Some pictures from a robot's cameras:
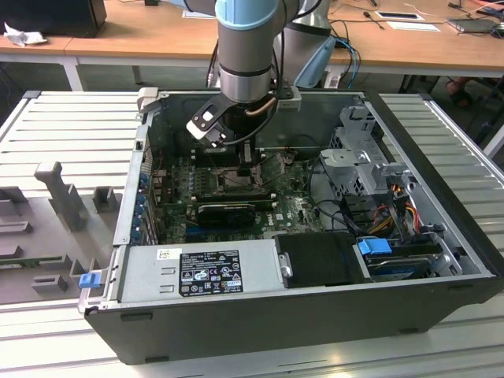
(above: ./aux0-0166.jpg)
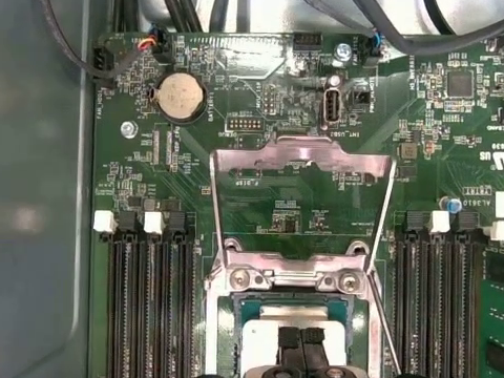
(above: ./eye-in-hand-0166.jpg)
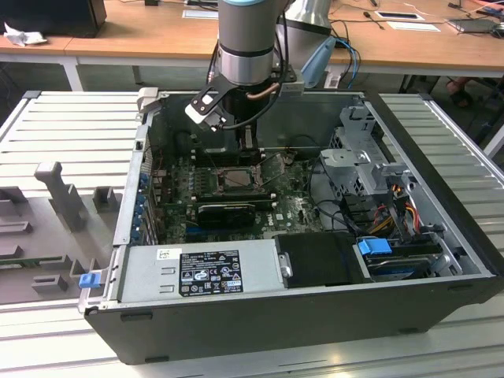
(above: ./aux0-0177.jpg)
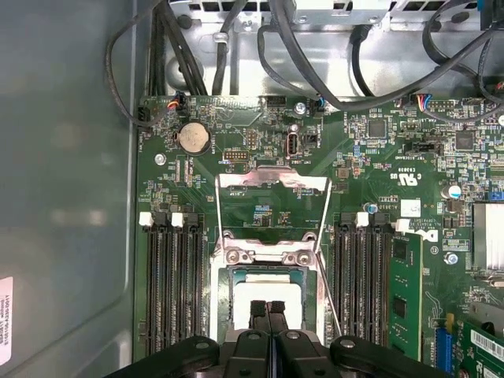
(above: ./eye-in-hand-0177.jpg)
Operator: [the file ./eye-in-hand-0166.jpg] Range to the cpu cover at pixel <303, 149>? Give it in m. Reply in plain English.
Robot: The depth is 0.179 meters.
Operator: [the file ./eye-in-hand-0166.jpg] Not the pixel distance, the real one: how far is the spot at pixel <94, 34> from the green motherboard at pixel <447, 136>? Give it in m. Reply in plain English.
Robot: approx 0.164 meters
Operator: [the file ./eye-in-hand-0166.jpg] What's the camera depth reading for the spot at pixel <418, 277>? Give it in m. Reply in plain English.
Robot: Somewhere near 0.175 meters.
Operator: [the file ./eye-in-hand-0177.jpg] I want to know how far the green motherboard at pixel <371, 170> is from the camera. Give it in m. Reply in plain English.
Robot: Its depth is about 0.208 meters.
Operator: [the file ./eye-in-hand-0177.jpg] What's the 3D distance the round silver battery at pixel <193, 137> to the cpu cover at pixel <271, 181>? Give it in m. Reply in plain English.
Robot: Estimated: 0.059 meters.
